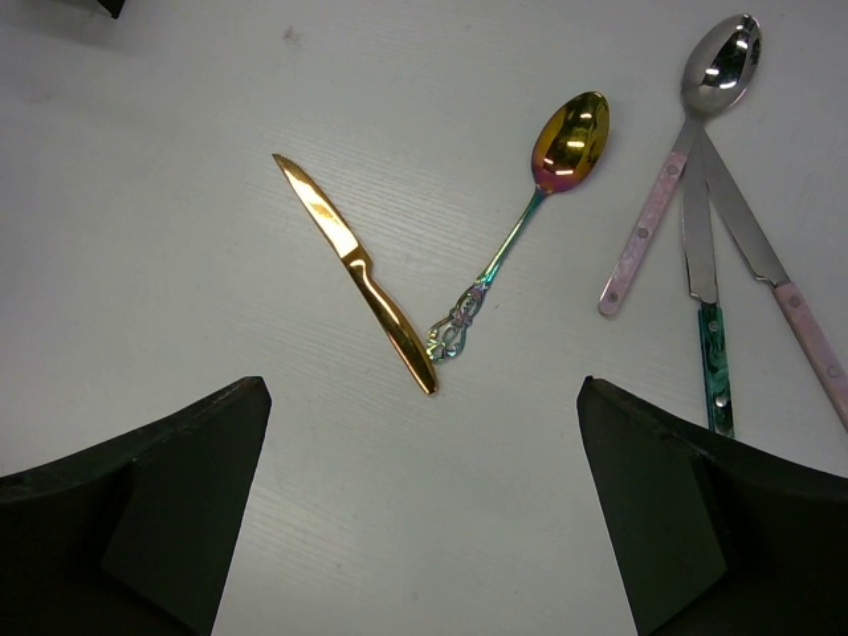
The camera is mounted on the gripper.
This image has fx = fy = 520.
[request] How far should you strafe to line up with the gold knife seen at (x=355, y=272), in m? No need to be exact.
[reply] 0.05 m to the left
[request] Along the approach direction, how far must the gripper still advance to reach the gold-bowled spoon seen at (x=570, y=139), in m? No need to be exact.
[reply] ~0.22 m
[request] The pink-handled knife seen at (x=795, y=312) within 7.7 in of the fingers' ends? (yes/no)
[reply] no
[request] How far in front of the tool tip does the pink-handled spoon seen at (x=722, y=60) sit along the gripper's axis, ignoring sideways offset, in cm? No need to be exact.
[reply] ~26 cm
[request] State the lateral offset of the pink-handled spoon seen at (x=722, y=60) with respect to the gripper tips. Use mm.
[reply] 190 mm to the right
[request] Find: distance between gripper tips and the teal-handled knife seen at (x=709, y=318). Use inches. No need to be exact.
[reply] ~10 in
